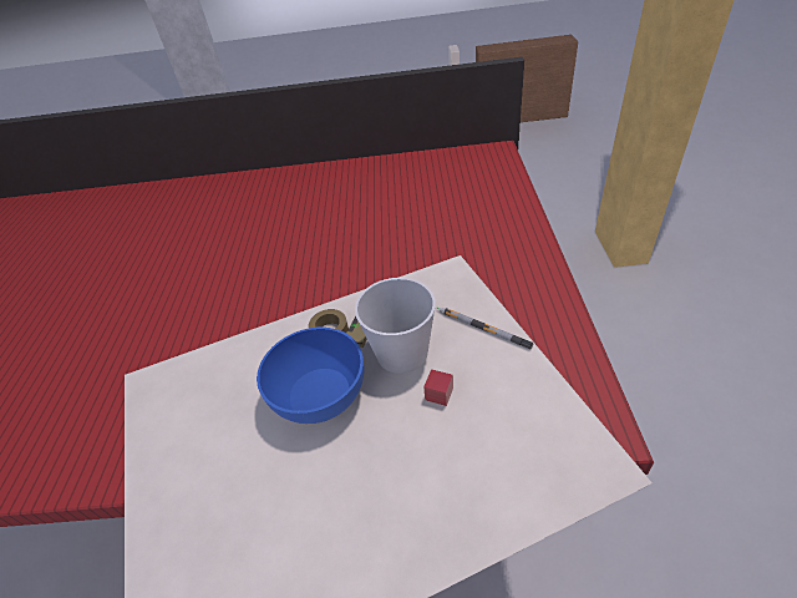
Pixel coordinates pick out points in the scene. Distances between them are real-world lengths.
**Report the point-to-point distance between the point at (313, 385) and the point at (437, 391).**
6.0 in

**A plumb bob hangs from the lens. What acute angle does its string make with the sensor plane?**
44°

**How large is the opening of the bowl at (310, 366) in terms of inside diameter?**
4.4 in

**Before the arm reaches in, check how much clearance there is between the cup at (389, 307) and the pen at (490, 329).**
1.9 in

